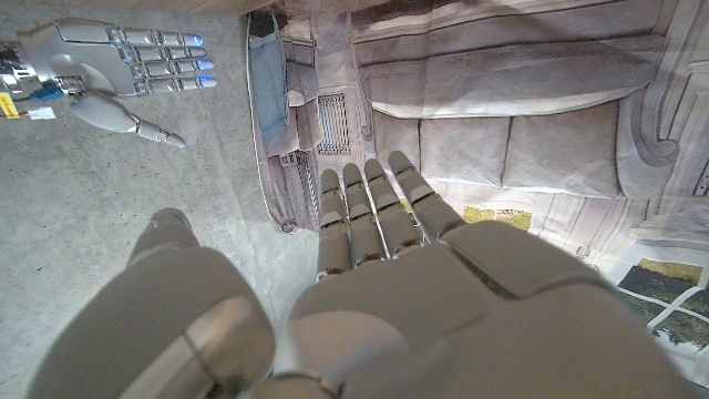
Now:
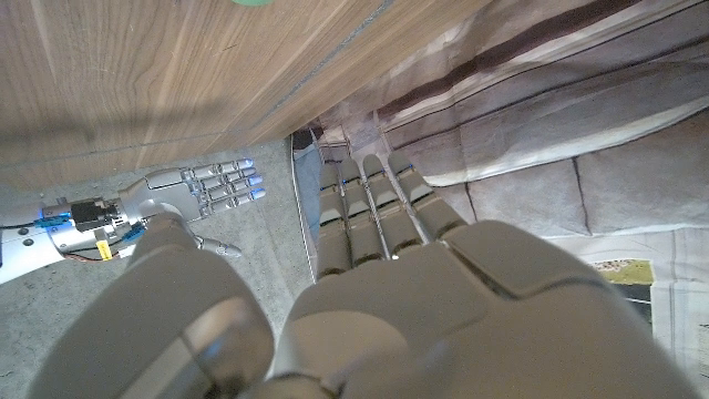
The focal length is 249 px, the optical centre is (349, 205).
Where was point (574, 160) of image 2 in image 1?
[511, 119]
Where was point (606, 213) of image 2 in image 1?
[518, 171]
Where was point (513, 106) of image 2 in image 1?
[480, 52]
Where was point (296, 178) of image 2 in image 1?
[250, 72]
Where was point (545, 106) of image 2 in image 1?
[506, 60]
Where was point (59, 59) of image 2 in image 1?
out of view
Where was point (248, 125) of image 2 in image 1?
out of view
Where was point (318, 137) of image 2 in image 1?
[281, 27]
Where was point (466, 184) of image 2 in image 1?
[420, 121]
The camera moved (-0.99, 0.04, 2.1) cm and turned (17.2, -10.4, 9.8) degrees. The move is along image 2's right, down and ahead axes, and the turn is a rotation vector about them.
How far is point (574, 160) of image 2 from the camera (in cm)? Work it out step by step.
Match in image 1: (511, 119)
Lens distortion: small, but non-square pixels can throw off triangulation
Estimated depth ≈ 44.1 cm
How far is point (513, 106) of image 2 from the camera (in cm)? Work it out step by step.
Match in image 1: (480, 52)
Lens distortion: small, but non-square pixels can throw off triangulation
Estimated depth ≈ 48.7 cm
